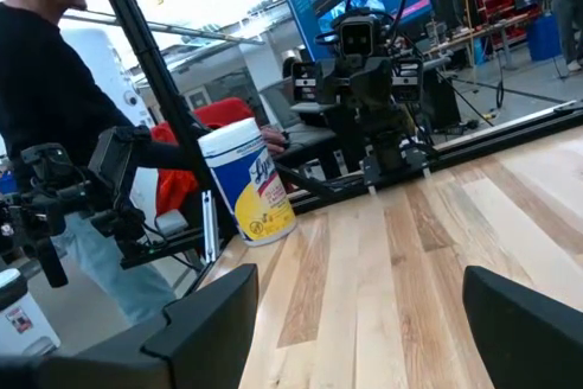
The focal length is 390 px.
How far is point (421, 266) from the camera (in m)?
0.452
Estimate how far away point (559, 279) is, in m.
0.350
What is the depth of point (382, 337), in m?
0.365
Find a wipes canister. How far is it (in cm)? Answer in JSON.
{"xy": [234, 147], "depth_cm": 63.6}
